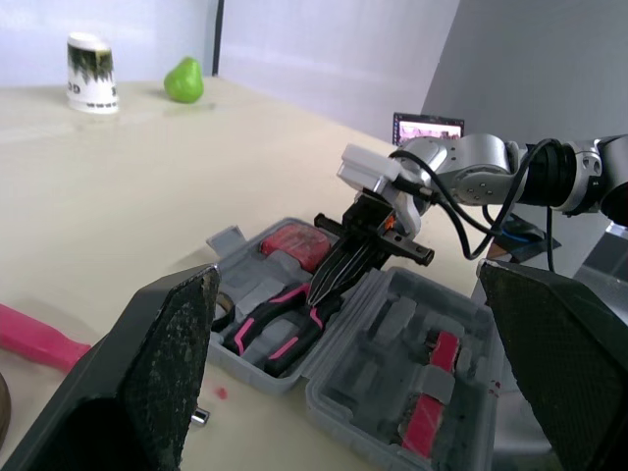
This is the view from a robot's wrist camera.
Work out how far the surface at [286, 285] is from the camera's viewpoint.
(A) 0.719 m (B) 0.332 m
B
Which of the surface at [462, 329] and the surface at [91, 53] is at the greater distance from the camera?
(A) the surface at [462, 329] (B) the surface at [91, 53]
B
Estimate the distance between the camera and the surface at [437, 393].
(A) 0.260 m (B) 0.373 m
A
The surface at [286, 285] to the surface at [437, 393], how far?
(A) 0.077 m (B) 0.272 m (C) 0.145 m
C
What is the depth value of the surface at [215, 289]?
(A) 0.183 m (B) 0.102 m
B
